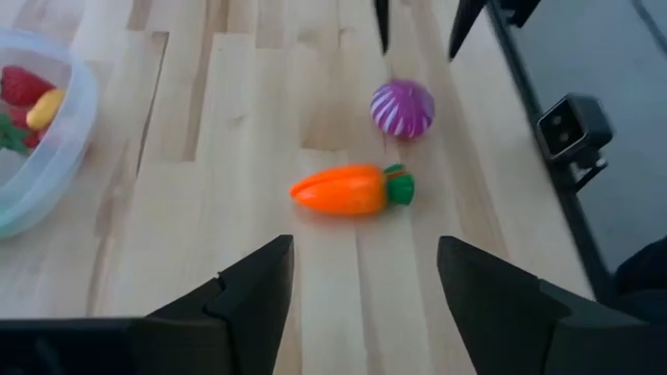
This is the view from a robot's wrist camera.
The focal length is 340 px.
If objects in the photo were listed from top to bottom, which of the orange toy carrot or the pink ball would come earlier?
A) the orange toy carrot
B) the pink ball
B
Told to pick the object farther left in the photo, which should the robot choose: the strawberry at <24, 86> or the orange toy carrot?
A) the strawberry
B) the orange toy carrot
A
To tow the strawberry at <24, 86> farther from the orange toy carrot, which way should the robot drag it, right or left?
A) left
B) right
A
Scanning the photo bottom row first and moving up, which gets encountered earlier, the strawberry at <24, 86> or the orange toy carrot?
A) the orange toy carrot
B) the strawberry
A
